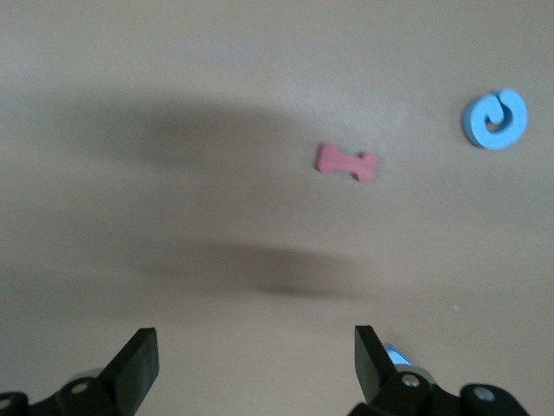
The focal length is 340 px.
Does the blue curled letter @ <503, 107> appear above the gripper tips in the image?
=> yes
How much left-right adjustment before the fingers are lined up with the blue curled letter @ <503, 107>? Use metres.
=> right by 0.139 m
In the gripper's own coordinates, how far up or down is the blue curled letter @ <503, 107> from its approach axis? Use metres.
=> up by 0.114 m
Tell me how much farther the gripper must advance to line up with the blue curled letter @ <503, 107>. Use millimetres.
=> approximately 37 mm
